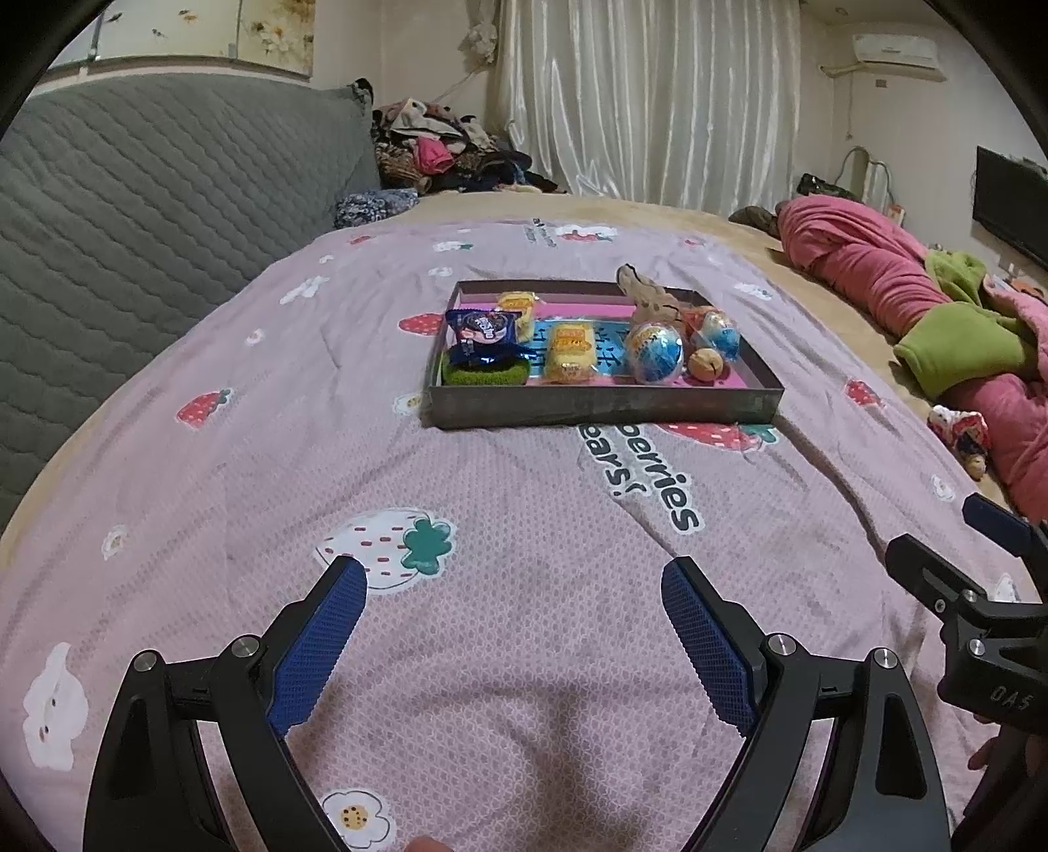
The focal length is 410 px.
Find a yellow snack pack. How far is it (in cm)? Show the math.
Location: (573, 341)
Edge pixels: (546, 352), (596, 352)
Span in pixels = 596 - 546 = 50 px
Actual span ≈ 4.2 cm
Depth = focal length * actual span / span in pixels = 410 * 4.2 / 50 = 34.4 cm
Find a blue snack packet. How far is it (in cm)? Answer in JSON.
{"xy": [485, 335], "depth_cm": 32.7}
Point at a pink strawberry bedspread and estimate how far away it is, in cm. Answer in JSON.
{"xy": [515, 693], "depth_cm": 15.0}
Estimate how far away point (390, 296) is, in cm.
48.5
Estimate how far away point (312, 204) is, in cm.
88.6
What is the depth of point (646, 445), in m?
0.290
